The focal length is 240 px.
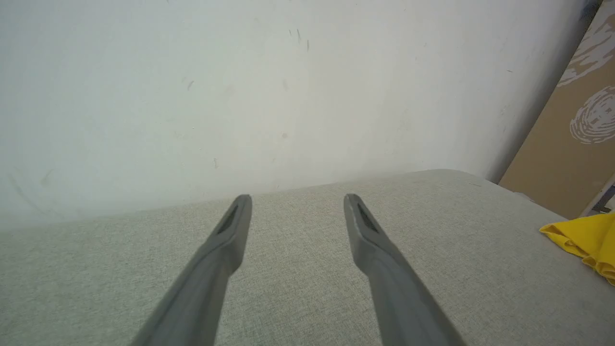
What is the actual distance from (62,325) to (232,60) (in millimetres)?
347

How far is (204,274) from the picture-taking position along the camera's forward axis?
0.221ft

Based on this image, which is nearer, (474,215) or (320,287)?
(320,287)

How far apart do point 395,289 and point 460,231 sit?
0.277 metres

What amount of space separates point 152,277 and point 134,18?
1.016 feet

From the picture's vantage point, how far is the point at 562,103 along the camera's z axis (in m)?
0.615

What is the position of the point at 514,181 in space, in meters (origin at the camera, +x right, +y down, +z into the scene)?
(0.682, -0.005, 0.746)

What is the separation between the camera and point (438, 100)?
0.571 metres

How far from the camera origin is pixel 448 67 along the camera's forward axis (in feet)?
1.751

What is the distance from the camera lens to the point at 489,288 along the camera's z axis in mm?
208

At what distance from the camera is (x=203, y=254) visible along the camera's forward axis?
7.3 centimetres

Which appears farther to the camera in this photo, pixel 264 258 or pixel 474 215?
pixel 474 215

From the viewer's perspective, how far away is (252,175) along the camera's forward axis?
455 millimetres

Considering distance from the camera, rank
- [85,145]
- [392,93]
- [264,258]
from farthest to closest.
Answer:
[392,93]
[85,145]
[264,258]

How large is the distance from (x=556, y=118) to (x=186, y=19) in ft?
3.071

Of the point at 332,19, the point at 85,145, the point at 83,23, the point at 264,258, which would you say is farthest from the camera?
the point at 332,19

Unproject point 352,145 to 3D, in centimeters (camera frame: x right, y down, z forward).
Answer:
(10.2, -8.6, 52.5)

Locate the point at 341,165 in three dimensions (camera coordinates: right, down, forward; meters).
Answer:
(0.079, -0.041, 0.539)

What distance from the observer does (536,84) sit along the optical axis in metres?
0.720

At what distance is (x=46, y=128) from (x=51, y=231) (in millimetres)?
185

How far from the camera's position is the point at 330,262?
20.8cm

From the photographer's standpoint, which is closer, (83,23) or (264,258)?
(264,258)

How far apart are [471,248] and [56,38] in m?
0.538
